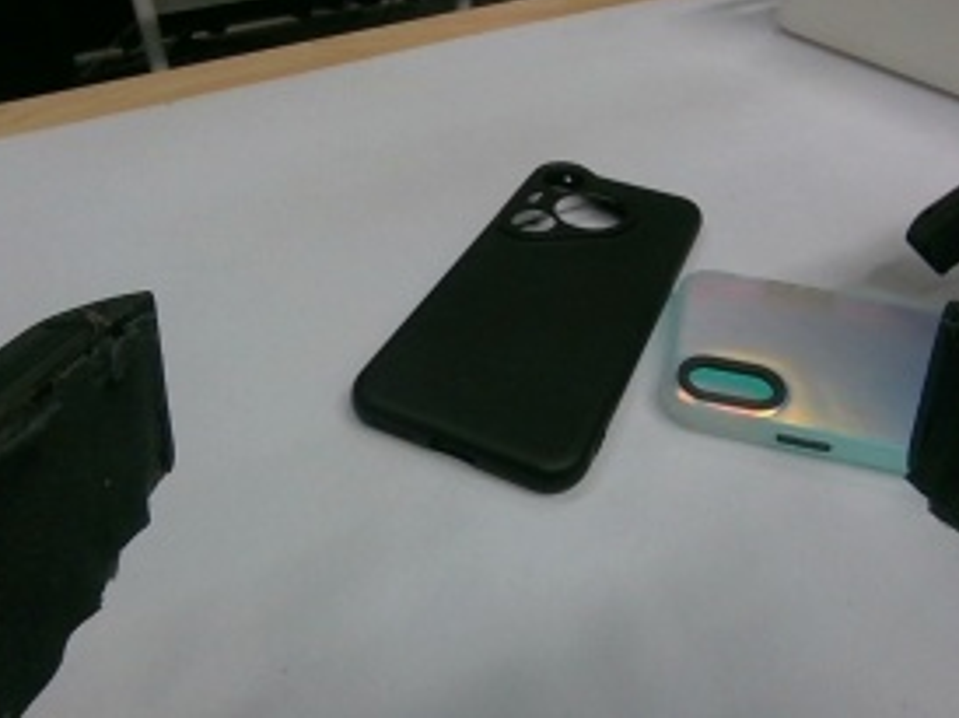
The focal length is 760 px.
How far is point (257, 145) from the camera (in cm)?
37.6
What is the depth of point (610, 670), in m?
0.18
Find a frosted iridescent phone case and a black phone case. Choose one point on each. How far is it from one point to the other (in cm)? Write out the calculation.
Frosted iridescent phone case: at (796, 366), depth ≈ 24.6 cm
Black phone case: at (491, 383), depth ≈ 23.6 cm
Offset in the image plane ≈ 10.0 cm
Depth offset = 24.6 - 23.6 = 1.0 cm
Straight-line distance = √(offset in the image plane² + depth offset²) = √(10.0² + 1.0²) = 10.0 cm
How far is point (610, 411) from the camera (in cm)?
23.2
